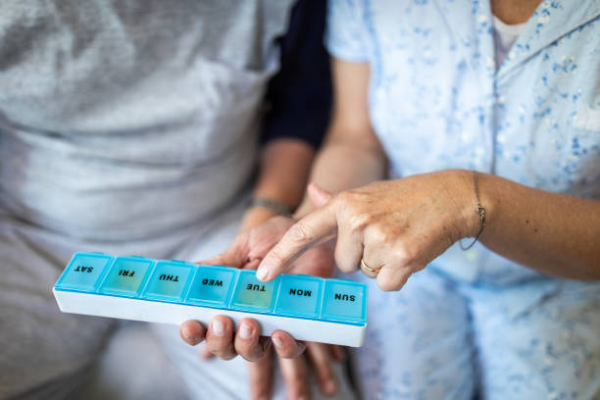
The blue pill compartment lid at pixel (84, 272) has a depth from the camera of 39.6 centimeters.
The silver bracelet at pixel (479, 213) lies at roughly 38.4 centimeters from the camera.
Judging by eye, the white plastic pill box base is 38.6 centimeters from the camera.
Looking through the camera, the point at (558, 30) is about 39.8 centimeters away.
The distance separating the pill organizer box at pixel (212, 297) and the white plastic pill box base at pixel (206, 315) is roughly 1.3 centimeters.
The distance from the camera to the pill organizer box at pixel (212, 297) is 38.5 centimeters.
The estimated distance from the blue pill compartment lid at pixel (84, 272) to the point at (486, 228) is 28.1 centimeters.
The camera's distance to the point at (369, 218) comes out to 36.9 centimeters.
